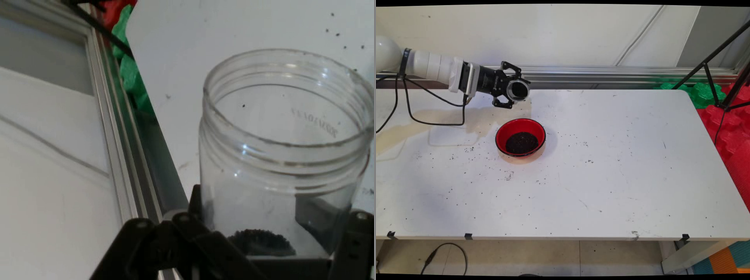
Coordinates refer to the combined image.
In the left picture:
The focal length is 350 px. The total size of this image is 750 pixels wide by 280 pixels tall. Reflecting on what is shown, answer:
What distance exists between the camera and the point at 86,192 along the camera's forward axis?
2.083 ft

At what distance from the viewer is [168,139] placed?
20.44 inches

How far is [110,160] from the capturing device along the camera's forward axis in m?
0.696

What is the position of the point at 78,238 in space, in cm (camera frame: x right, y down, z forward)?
(-17.1, 15.5, 56.6)

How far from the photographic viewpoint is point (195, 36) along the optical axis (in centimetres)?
52.3

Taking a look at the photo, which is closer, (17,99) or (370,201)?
(370,201)

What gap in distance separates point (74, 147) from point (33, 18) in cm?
41.9

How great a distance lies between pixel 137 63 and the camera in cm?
66.2

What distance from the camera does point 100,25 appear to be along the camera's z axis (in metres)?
0.723

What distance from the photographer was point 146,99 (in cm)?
83.9

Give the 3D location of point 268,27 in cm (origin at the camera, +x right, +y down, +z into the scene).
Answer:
(9.3, -13.0, 40.6)

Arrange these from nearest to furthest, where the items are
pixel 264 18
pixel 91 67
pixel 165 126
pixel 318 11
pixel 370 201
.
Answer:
pixel 370 201, pixel 318 11, pixel 264 18, pixel 165 126, pixel 91 67

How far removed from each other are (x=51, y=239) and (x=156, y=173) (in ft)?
0.786

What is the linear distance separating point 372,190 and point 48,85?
0.694 m

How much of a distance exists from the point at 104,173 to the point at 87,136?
0.099 m

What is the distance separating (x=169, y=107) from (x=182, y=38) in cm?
11.2

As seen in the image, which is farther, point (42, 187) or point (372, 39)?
point (42, 187)

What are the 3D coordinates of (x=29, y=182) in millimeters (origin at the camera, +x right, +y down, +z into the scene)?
(-257, 68, 582)

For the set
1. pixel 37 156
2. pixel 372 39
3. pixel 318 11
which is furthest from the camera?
pixel 37 156

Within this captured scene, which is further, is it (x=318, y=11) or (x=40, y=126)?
(x=40, y=126)

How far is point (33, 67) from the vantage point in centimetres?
79.2

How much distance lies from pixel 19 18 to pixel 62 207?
0.547m

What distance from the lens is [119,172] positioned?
0.649 m
